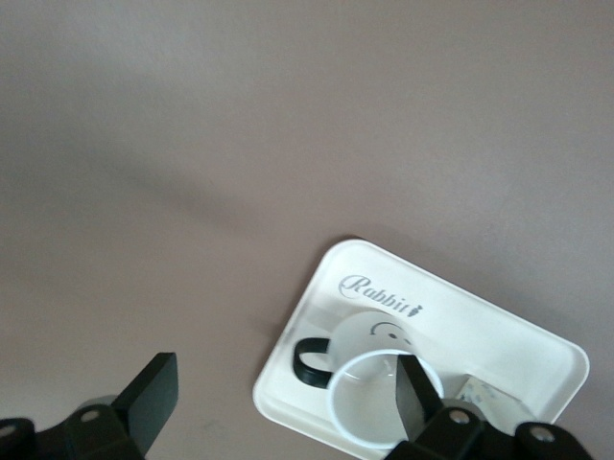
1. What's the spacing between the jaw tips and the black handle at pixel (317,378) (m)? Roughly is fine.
0.17 metres
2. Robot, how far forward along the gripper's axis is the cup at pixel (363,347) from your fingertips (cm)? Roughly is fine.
14 centimetres
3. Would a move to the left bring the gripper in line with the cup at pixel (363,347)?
no
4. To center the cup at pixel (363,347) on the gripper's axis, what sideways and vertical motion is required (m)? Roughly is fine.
0.05 metres to the right; 0.04 metres down
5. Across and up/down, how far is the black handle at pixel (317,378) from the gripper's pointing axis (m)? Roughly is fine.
0.02 metres to the right; 0.07 metres down
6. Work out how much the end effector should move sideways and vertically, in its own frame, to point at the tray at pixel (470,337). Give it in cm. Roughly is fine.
18 centimetres to the right; 7 centimetres down
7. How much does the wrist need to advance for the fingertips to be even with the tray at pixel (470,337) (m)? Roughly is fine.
0.22 metres
